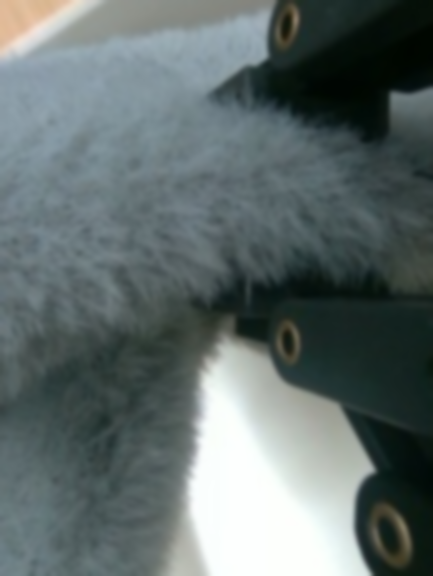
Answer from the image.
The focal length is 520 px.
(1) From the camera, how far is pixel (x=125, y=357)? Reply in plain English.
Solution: The range from the camera to pixel (x=125, y=357) is 3.9 in.
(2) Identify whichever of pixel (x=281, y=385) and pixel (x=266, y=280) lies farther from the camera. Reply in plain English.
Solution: Between pixel (x=281, y=385) and pixel (x=266, y=280), the greater distance from the camera belongs to pixel (x=281, y=385).
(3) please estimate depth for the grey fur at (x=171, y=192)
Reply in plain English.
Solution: The picture puts the grey fur at (x=171, y=192) at a depth of 3.2 in.
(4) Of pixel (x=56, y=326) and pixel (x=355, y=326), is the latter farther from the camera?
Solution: No
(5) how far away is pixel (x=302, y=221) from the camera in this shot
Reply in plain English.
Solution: From where the picture was taken, pixel (x=302, y=221) is about 3.2 in away.
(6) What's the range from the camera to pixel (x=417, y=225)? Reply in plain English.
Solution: From where the picture was taken, pixel (x=417, y=225) is about 3.2 in away.
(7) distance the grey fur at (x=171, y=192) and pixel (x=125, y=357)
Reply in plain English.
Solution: distance from the grey fur at (x=171, y=192) to pixel (x=125, y=357) is roughly 1.4 in
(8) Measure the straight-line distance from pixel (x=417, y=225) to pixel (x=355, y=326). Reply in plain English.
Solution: The distance separating pixel (x=417, y=225) and pixel (x=355, y=326) is roughly 1.1 in.
